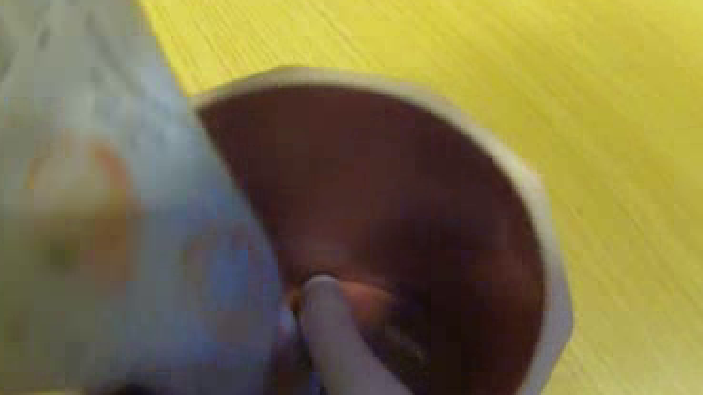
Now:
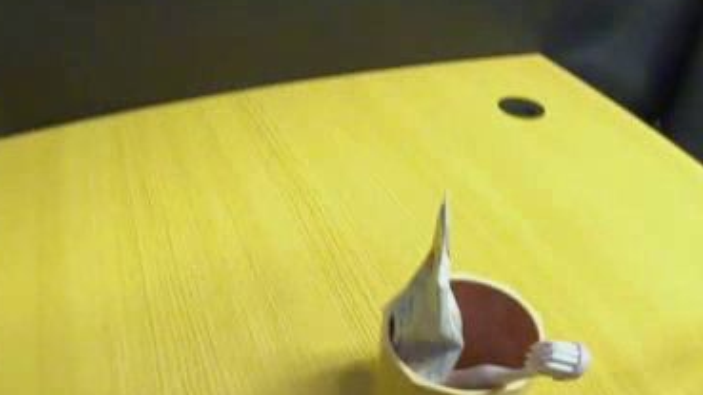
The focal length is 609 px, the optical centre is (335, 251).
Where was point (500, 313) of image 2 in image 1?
[443, 179]
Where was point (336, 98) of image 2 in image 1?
out of view
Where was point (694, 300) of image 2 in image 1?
out of view
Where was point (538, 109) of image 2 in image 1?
out of view
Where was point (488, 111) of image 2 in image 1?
out of view
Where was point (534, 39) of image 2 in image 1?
out of view
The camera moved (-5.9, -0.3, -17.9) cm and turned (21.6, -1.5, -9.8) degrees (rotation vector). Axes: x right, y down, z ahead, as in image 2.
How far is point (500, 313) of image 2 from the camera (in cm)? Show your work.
Same point in image 1: (443, 179)
Lens distortion: too large to triangulate
Depth by eye ≈ 29.5 cm
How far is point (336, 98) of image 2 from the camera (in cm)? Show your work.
Same point in image 1: out of view, so can't triangulate
Depth by eye ≈ 63.0 cm
